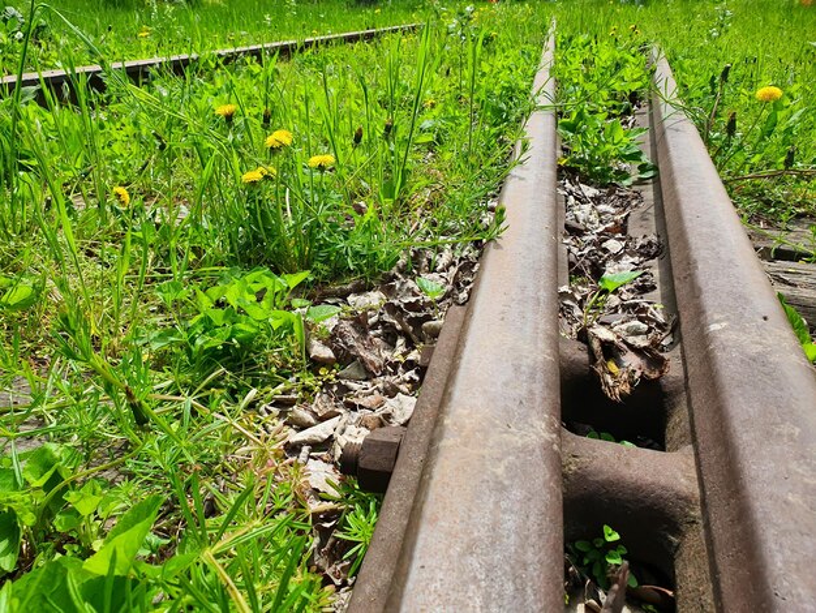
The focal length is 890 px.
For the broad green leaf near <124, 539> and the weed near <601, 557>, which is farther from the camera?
weed
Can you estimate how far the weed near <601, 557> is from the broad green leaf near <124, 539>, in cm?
29.6
